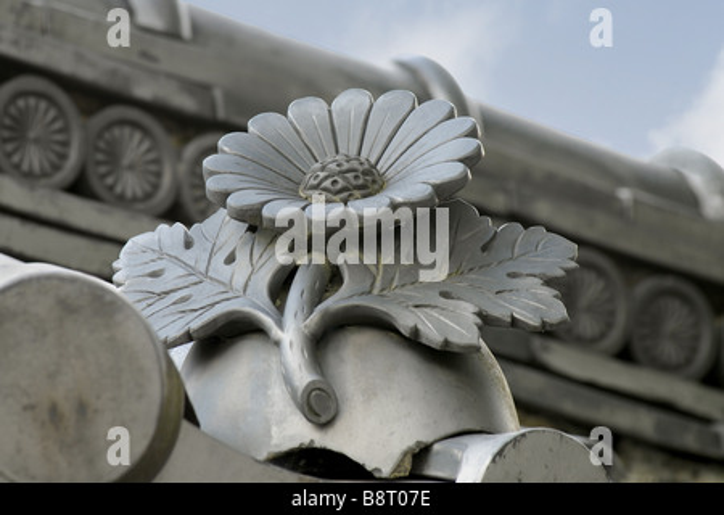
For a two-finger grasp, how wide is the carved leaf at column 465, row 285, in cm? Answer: Around 11.6 centimeters
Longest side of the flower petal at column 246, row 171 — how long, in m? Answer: Around 0.080 meters
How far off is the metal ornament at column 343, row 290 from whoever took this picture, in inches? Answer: Around 72.2 inches
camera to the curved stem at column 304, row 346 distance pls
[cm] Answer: Around 179.3 centimeters
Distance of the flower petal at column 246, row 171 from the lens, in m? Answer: Around 1.931 meters
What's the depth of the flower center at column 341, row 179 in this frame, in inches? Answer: Around 74.1 inches
